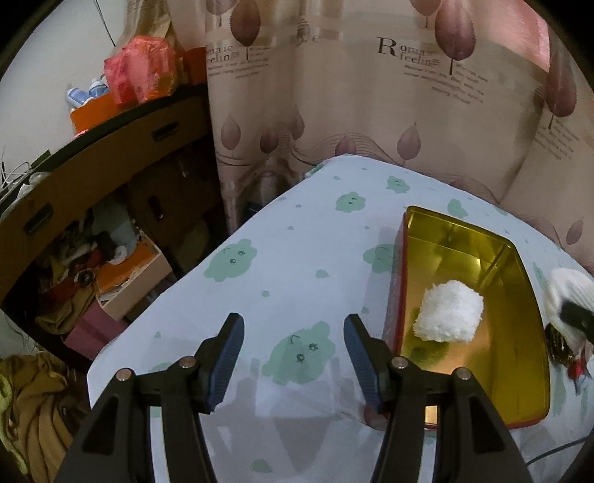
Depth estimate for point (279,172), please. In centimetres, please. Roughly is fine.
66 cm
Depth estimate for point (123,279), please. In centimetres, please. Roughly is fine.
56 cm
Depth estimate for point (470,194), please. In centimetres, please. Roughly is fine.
37 cm
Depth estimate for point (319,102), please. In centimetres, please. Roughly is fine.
42 cm
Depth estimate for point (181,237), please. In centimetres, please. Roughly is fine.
79 cm
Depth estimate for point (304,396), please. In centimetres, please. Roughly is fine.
15 cm
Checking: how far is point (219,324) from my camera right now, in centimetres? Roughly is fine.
19 cm
